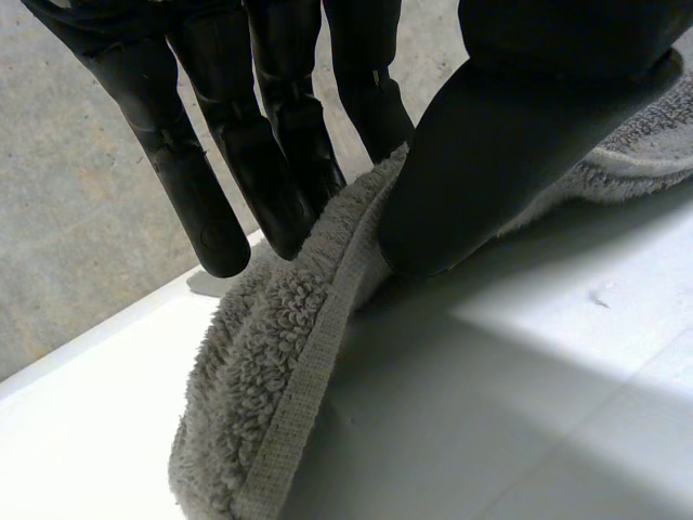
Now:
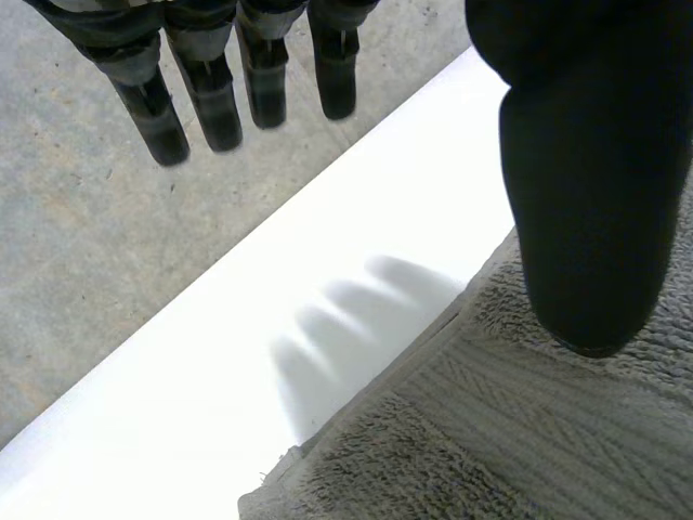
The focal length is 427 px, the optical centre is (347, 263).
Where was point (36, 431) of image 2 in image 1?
[28, 372]
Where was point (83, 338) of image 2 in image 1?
[87, 300]
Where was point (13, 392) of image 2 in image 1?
[16, 337]
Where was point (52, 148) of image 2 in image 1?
[97, 131]
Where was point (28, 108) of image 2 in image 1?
[85, 95]
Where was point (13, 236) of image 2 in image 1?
[48, 199]
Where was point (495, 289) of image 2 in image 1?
moved
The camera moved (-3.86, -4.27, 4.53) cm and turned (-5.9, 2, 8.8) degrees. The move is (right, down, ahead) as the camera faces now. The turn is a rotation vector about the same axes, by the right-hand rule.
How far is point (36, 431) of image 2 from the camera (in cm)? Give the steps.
Same point in image 1: (28, 372)
Lens distortion: small
With the camera's turn undone = (28, 372) rotated by (5.9, -2, -8.8) degrees = (30, 377)
Shift in y = 377 - 431 = -54 px
Pixels from centre = 377 - 263 = 114 px
Depth = (focal length * move down - pixels from centre * move ahead) / shift = (427 * (-4.27) - 114 * 4.53) / (-54) = (-1823.29 - 516.42) / (-54) = -2339.71 / (-54) = 43.3 cm
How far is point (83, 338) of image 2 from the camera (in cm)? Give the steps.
Same point in image 1: (87, 300)
Lens distortion: small
With the camera's turn undone = (87, 300) rotated by (5.9, -2, -8.8) degrees = (74, 297)
Shift in y = 297 - 338 = -41 px
Pixels from centre = 297 - 263 = 34 px
Depth = (focal length * move down - pixels from centre * move ahead) / shift = (427 * (-4.27) - 34 * 4.53) / (-41) = (-1823.29 - 154.02) / (-41) = -1977.31 / (-41) = 48.2 cm
